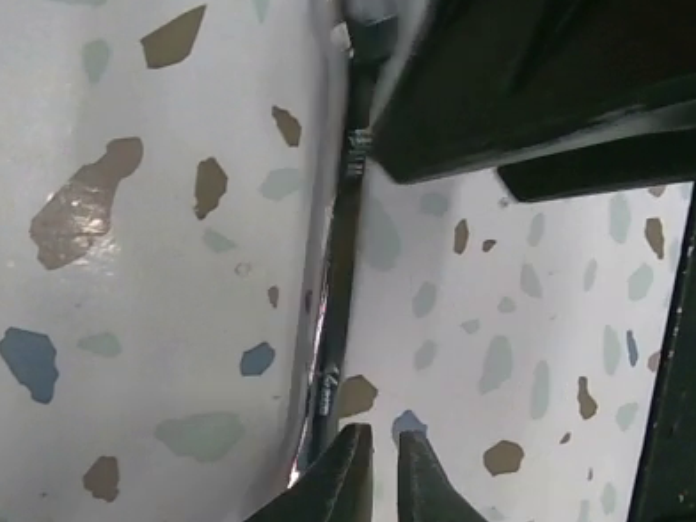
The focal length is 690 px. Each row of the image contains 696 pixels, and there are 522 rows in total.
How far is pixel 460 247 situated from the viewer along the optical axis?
207mm

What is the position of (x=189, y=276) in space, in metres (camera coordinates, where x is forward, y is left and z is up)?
(0.158, 0.035, -0.004)

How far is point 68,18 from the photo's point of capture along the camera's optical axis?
14.2 cm

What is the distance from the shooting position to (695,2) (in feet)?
0.295

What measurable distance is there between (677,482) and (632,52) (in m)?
0.258

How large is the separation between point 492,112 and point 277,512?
73 mm

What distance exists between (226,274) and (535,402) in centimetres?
12.5

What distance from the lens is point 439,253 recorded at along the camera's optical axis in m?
0.202

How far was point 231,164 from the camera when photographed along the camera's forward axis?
16.3 cm

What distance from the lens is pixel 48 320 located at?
0.142 metres

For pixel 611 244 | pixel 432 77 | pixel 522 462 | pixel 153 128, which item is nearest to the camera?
pixel 432 77

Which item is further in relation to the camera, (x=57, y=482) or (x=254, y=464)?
(x=254, y=464)

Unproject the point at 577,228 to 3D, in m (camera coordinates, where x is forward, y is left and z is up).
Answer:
(0.240, -0.081, 0.012)

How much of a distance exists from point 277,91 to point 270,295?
48 millimetres

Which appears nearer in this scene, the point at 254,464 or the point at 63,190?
the point at 63,190

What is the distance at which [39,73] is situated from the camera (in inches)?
5.49

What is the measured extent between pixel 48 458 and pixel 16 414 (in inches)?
0.44

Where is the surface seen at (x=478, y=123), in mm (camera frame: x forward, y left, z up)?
(121, -23, 24)

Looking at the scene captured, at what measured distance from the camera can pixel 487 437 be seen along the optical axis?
219 millimetres

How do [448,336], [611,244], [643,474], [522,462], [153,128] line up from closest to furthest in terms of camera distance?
[153,128], [448,336], [522,462], [611,244], [643,474]

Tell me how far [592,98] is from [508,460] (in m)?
0.155

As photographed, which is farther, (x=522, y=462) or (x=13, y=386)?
(x=522, y=462)

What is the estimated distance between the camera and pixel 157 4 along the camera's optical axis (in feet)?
0.497
